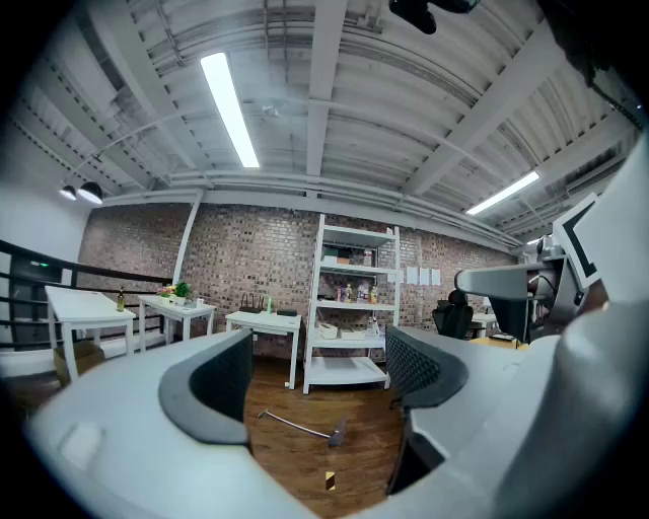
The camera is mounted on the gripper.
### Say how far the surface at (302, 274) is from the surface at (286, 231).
roughly 0.70 m

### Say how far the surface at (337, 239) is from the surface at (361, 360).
roughly 1.75 m

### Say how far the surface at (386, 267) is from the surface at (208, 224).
roughly 3.01 m

